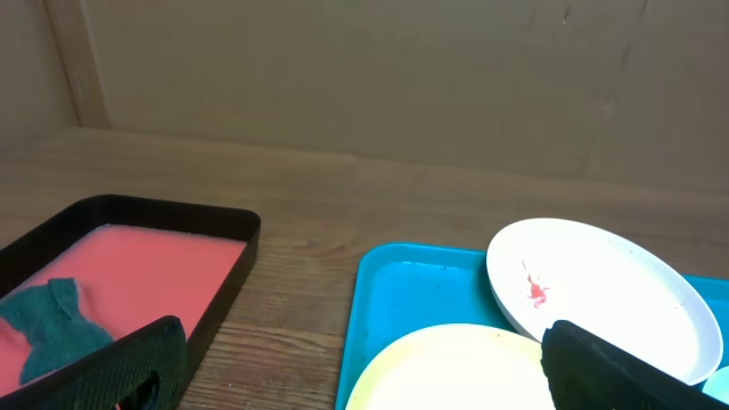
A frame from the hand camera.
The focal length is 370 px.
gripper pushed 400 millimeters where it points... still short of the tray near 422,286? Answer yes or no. No
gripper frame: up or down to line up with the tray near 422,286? Shift down.
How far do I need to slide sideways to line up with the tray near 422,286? About 54 millimeters to the right, I think.
